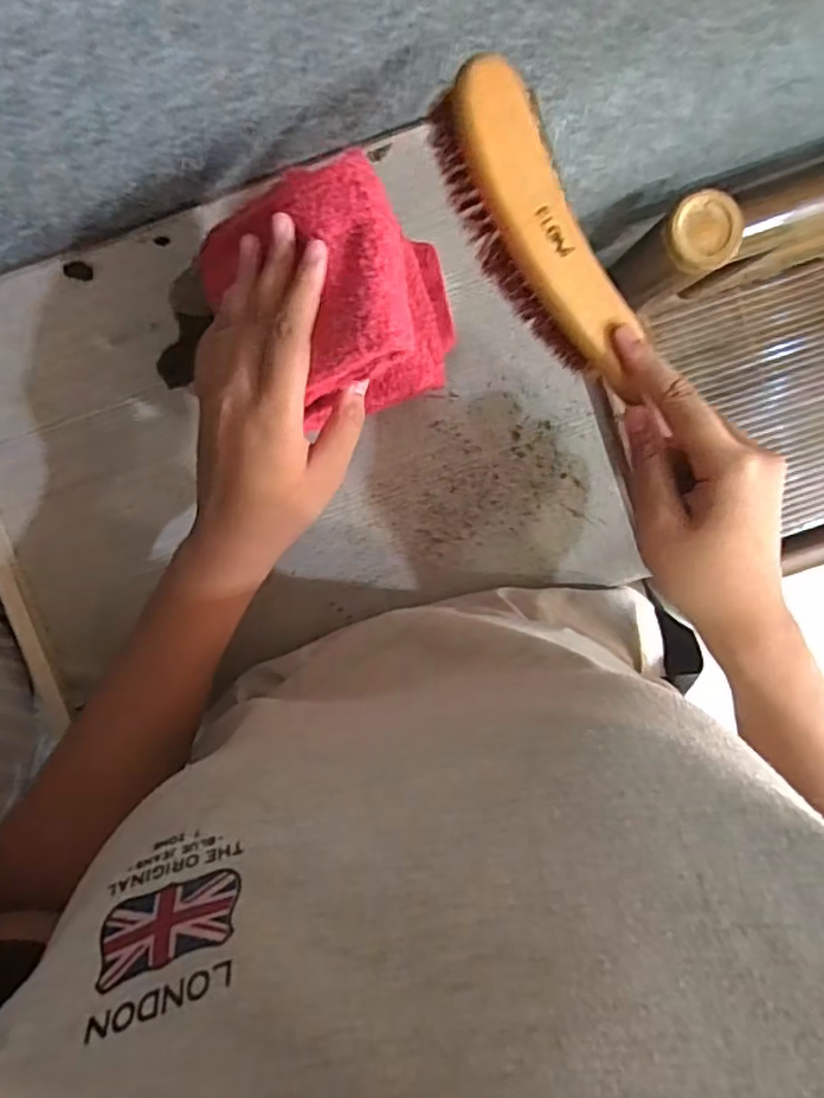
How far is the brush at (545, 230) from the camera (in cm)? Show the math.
Edge pixels: (470, 57), (632, 400)
Actual span parallel to the image plane ≈ 18.1 cm
Apparent span = √((632 − 470)² + (400 − 57)²) = 379 px
Focal length ≈ 700 px
Distance = focal length × actual span / apparent span = 700 × 18.1 / 379 = 33.4 cm
